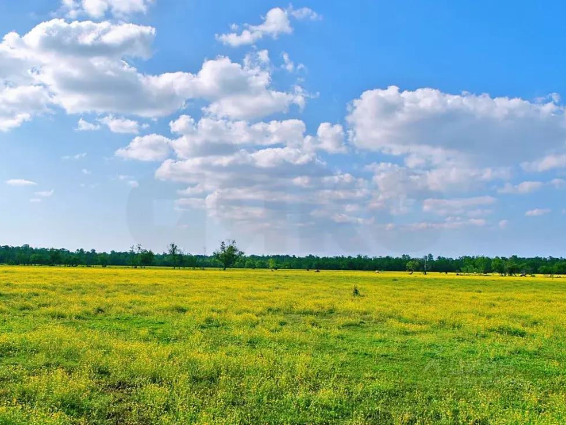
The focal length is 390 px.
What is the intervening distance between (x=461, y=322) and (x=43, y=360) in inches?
679

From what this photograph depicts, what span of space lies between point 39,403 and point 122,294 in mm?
21499

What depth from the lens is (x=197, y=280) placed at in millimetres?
47704

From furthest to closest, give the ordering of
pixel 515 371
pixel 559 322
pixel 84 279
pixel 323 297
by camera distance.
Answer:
pixel 84 279, pixel 323 297, pixel 559 322, pixel 515 371

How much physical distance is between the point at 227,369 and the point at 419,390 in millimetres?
4858

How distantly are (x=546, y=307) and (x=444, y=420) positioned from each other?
24.1 m

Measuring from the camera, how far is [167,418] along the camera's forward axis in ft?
24.7

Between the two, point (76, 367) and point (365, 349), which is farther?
point (365, 349)

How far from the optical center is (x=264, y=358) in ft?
36.9

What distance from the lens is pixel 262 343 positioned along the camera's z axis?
13.6 metres

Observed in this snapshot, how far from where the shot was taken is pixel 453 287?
46.9 metres

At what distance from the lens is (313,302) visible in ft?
80.3

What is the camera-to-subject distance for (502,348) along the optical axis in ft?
45.3

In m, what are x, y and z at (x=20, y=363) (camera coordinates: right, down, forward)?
(-6.94, 3.99, 10.37)

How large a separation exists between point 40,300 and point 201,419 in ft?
65.4

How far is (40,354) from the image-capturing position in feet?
35.9

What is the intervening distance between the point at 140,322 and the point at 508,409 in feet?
46.3

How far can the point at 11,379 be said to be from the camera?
30.4 ft

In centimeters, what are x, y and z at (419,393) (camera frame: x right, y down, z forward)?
(316, 420, 902)

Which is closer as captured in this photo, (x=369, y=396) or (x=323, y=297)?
(x=369, y=396)

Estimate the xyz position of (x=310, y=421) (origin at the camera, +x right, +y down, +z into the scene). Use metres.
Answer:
(0.53, 4.14, 7.70)

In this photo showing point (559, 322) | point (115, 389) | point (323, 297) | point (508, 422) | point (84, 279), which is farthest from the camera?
point (84, 279)
